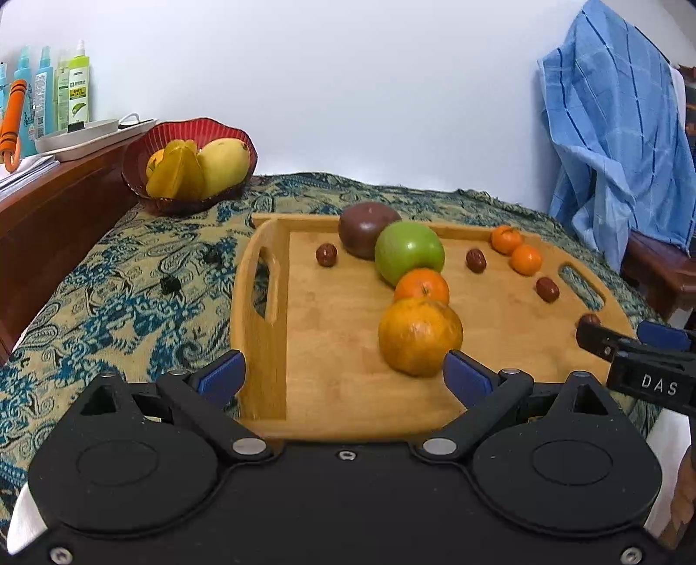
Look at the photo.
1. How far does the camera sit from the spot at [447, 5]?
Close to 49.5 cm.
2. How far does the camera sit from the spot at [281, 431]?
Close to 14.2 cm.
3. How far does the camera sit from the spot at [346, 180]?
Close to 57.6 cm.
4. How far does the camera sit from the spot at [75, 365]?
Close to 17.5 cm.
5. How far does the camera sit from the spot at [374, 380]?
Close to 19.8 cm.
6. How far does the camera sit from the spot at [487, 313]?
Close to 26.7 cm.
